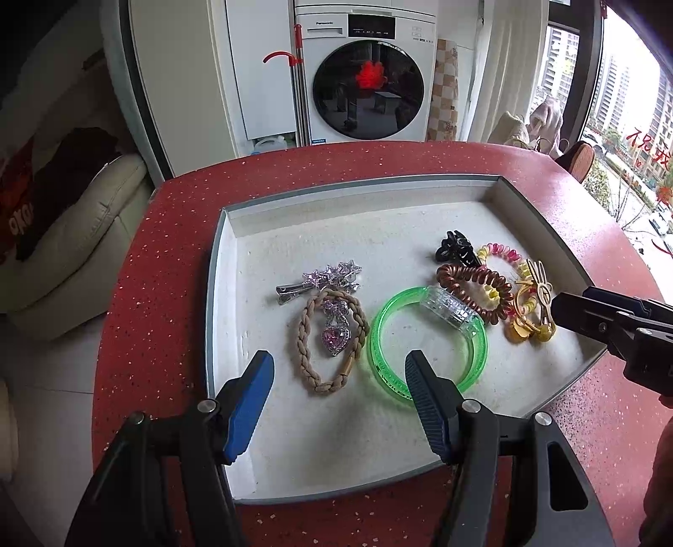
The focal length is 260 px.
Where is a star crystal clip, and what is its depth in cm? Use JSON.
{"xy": [326, 278], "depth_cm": 18.2}
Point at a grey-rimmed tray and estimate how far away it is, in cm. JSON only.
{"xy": [213, 295], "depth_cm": 15.2}
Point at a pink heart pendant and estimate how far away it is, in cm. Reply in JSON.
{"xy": [335, 338], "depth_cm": 15.6}
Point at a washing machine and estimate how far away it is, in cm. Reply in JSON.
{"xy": [368, 76], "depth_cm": 81.3}
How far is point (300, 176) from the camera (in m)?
0.288
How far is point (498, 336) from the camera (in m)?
0.157
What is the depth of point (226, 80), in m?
0.571
